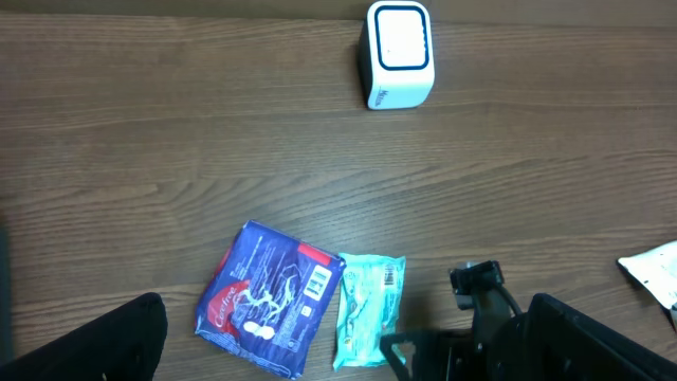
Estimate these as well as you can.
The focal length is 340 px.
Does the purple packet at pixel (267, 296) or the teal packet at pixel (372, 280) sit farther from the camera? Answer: I'd go with the teal packet.
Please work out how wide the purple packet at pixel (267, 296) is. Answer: Probably around 11.6 centimeters.
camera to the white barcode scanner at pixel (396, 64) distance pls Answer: Depth: 45.0 centimeters.
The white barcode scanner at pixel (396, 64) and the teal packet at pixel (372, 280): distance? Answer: Roughly 27.8 centimeters in a straight line.
